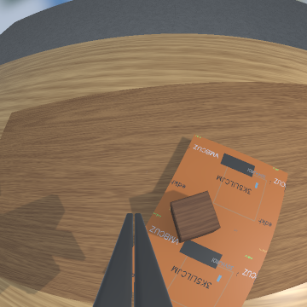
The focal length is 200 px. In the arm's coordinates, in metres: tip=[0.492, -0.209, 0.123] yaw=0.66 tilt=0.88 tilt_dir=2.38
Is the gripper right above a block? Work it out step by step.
Block: pixel (194, 217)
Spot straight below the gripper: (150, 239)
Error right in the picture ≈ 0.039 m
Error up in the picture ≈ 0.013 m
Picture right, in the arm's axes = (cos(yaw), sin(yaw)) = (cos(0.66), sin(0.66)) = (0.790, 0.613)
Picture up, in the arm's axes = (-sin(yaw), cos(yaw)) = (-0.613, 0.790)
Move = error right × picture right + error up × picture up = 0.039 × (0.790, 0.613) + 0.013 × (-0.613, 0.790) = (0.023, 0.034) m
Target = tip + move = (0.492, -0.209) + (0.023, 0.034) = (0.515, -0.175) m
Distance to move = √(0.023² + 0.034²) = 0.041 m
Lined up (within 0.02 m)? 0.041 ≥ 0.02, so no
